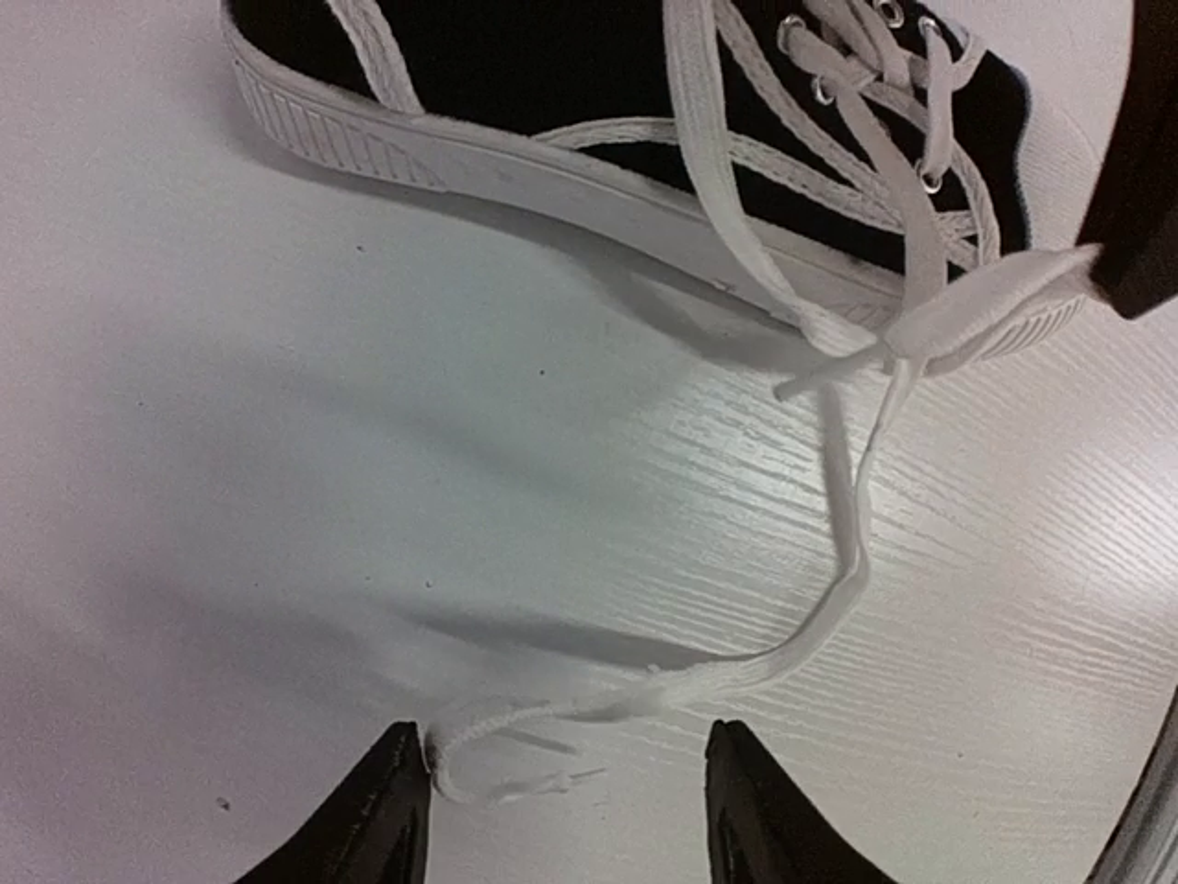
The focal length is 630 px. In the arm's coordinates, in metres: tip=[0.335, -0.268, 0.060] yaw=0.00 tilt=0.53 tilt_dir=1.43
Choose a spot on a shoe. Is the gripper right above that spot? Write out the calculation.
Shoe: at (554, 76)
Going straight down, the gripper lands at: (552, 664)
Offset right in the image ≈ -0.003 m
Offset up in the image ≈ 0.117 m
Image right, in the arm's axes = (cos(yaw), sin(yaw)) = (cos(0.00), sin(0.00)) = (1.000, 0.000)
Image up, in the arm's axes = (-sin(yaw), cos(yaw)) = (0.000, 1.000)
Move = offset right × image right + offset up × image up = -0.003 × (1.000, 0.000) + 0.117 × (0.000, 1.000) = (-0.003, 0.117) m
New position = tip + move = (0.335, -0.268) + (-0.003, 0.117) = (0.332, -0.151) m
Distance to move = √((-0.003)² + 0.117²) = 0.117 m
Lined up (within 0.02 m)? 0.117 ≥ 0.02, so no
